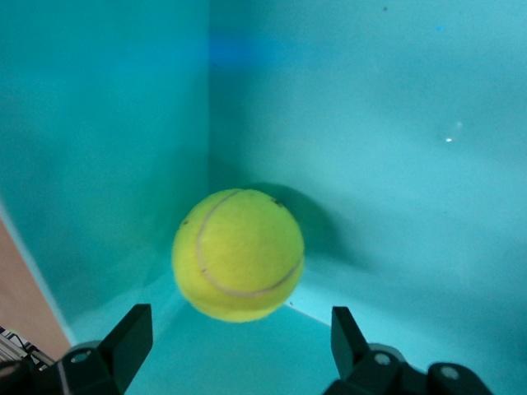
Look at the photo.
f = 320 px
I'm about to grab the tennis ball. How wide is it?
roughly 6.3 cm
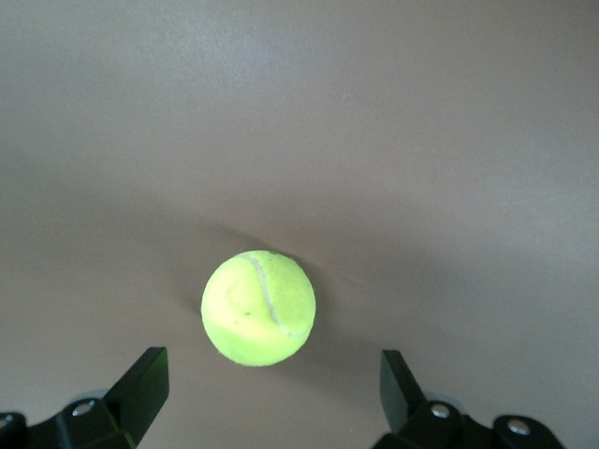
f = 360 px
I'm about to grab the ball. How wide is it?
roughly 6.3 cm
